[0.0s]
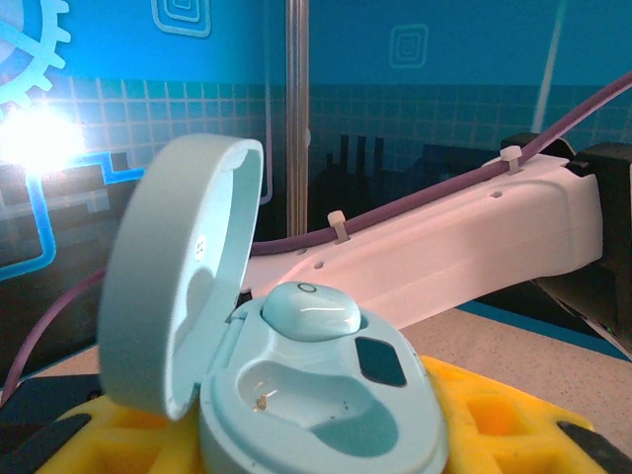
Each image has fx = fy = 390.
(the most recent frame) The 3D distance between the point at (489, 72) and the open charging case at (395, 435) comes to 73.4 cm.
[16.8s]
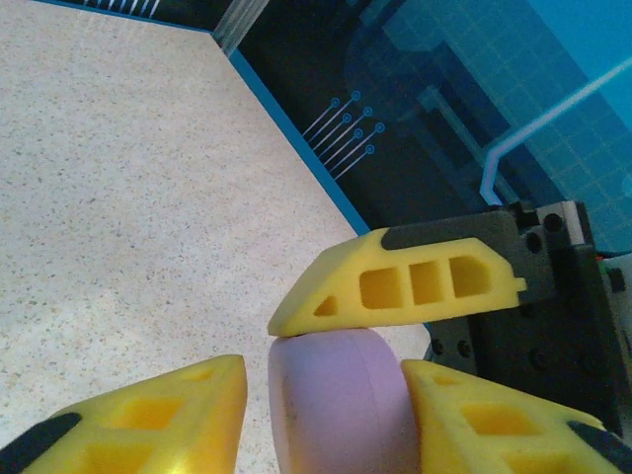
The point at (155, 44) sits 59.0 cm from the camera.
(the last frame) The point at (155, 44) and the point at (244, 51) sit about 23.0 cm from each other.
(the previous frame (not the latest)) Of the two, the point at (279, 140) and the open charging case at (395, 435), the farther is the point at (279, 140).
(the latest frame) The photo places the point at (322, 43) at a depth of 69.6 cm.
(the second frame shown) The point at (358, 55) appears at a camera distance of 67.1 cm.
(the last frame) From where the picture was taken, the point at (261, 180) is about 59.1 cm away.
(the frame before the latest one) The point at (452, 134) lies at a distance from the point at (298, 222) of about 42.4 cm.
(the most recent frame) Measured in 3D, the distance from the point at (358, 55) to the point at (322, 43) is 7.5 cm.
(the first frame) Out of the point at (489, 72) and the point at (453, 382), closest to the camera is the point at (453, 382).
